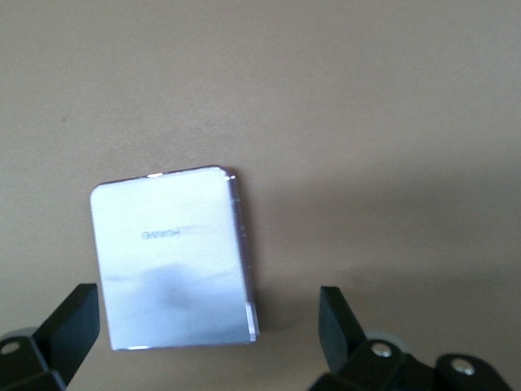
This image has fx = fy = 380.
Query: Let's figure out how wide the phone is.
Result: I'd put it at 3.0 inches.
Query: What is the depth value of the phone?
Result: That's 7.3 inches.
